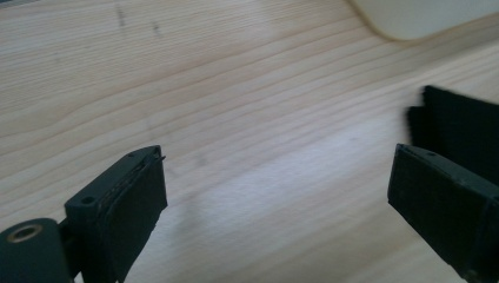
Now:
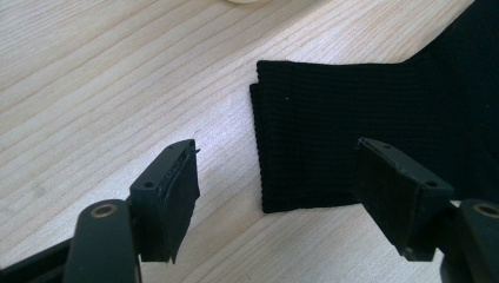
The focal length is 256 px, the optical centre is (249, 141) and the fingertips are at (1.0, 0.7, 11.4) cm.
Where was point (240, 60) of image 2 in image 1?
[395, 85]
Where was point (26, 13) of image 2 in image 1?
[214, 17]
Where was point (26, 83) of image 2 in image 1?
[206, 67]
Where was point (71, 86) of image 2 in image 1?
[242, 77]
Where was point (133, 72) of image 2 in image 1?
[295, 77]
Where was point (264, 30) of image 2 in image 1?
[416, 64]
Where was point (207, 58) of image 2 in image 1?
[364, 78]
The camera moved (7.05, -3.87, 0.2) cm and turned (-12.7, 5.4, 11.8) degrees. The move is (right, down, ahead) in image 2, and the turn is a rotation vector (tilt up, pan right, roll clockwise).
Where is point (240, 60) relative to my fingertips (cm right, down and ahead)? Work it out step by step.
Same point in image 1: (395, 85)
Lens distortion: small
Corrected for the turn = (395, 85) rotated by (12.7, -5.4, -11.8) degrees = (355, -2)
Parallax in x = 355 - 240 = 115 px
Pixels from centre = 355 - 249 = 106 px
Depth = (focal length * move right - pixels from centre * move ahead) / parallax = (256 * 7.05 - 106 * 0.2) / 115 = (1804.8 - 21.2) / 115 = 1783.6 / 115 = 15.5 cm
Right of the camera = (x - centre x) * depth / focal length = (240 - 249) * 15.5 / 256 = -0.5 cm
Down from the camera = (y - centre y) * depth / focal length = (60 - 141) * 15.5 / 256 = -4.9 cm
Offset = (right, down, depth) - fingertips = (-0.5, -4.9, 15.5) - (1.0, 0.7, 11.4) = (-1.5, -5.6, 4.1) cm
Between the fingers? no
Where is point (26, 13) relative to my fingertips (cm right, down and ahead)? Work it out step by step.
Same point in image 1: (214, 17)
Lens distortion: small
Corrected for the turn = (214, 17) rotated by (12.7, -5.4, -11.8) degrees = (146, -52)
Parallax in x = 146 - 26 = 120 px
Pixels from centre = 146 - 249 = -103 px
Depth = (focal length * move right - pixels from centre * move ahead) / parallax = (256 * 7.05 - (-103) * 0.2) / 120 = (1804.8 - (-20.6)) / 120 = 1825.4 / 120 = 15.2 cm
Right of the camera = (x - centre x) * depth / focal length = (26 - 249) * 15.2 / 256 = -13.2 cm
Down from the camera = (y - centre y) * depth / focal length = (13 - 141) * 15.2 / 256 = -7.6 cm
Offset = (right, down, depth) - fingertips = (-13.2, -7.6, 15.2) - (1.0, 0.7, 11.4) = (-14.2, -8.3, 3.8) cm
Between the fingers? no
